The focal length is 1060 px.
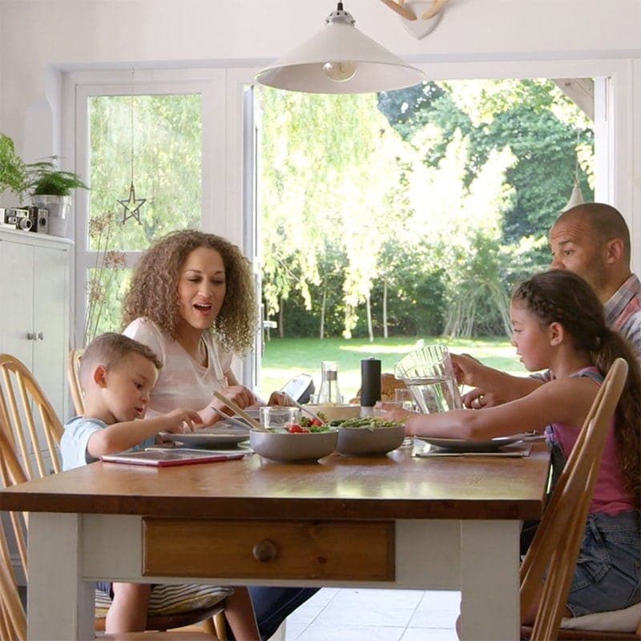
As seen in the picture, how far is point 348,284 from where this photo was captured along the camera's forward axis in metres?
12.0

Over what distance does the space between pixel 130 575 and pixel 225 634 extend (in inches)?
42.1

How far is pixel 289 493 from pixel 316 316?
10.8m

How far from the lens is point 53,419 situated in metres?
2.30

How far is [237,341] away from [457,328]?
853cm

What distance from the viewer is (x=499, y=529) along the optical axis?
1366 millimetres

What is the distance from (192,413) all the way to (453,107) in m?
9.73

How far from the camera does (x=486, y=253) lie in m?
11.2

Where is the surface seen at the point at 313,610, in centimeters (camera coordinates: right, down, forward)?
(-2, 104, 381)

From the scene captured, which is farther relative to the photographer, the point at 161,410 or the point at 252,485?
the point at 161,410

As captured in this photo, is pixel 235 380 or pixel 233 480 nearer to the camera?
pixel 233 480

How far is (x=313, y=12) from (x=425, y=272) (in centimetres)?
750

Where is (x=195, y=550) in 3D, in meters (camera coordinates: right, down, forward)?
(-0.17, 0.31, 1.43)

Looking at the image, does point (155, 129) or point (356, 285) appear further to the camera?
point (356, 285)

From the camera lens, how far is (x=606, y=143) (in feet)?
14.4

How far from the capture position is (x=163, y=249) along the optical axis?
3.03m

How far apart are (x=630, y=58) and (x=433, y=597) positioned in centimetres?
229

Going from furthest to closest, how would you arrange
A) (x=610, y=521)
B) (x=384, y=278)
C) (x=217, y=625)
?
(x=384, y=278), (x=217, y=625), (x=610, y=521)

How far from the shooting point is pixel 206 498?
140 centimetres

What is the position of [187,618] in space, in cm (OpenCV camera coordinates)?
(-25, 57, 202)

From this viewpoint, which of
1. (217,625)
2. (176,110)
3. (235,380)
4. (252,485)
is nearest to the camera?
(252,485)

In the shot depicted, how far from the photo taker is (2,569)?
195 centimetres

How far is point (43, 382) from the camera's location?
4047 mm
